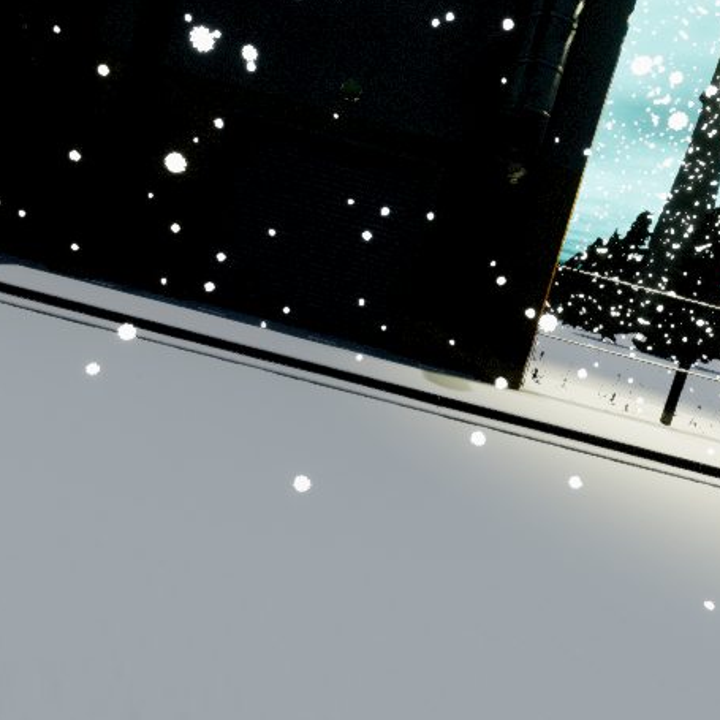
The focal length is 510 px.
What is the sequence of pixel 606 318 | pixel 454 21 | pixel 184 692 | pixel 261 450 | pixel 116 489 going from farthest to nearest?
pixel 606 318 > pixel 454 21 > pixel 261 450 > pixel 116 489 > pixel 184 692

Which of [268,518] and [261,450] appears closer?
[268,518]

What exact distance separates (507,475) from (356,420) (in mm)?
2259

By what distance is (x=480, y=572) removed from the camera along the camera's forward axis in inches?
178

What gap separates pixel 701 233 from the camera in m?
39.1

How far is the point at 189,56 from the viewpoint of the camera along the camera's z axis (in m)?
10.9

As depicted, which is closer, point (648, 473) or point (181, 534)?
point (181, 534)

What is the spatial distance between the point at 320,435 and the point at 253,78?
8.56m

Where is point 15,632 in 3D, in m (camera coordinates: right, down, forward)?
(-1.84, 1.44, 2.94)

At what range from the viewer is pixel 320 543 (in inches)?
173

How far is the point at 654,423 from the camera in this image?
1172cm

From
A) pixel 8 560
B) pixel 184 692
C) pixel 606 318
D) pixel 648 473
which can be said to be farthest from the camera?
pixel 606 318

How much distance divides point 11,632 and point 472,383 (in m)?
9.14

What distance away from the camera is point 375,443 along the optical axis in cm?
687

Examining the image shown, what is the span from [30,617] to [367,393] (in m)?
6.26

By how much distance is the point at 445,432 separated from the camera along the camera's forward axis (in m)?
8.08

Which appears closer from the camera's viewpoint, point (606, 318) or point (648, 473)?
point (648, 473)

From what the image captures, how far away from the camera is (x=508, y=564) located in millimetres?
4750

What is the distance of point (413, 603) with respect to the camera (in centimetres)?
391

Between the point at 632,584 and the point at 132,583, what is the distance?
4.41 metres

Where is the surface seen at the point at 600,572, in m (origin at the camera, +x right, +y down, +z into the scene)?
(2.37, 2.07, 5.04)

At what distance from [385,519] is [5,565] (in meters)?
2.95

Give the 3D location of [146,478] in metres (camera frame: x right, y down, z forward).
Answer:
(-1.89, 1.04, 4.71)
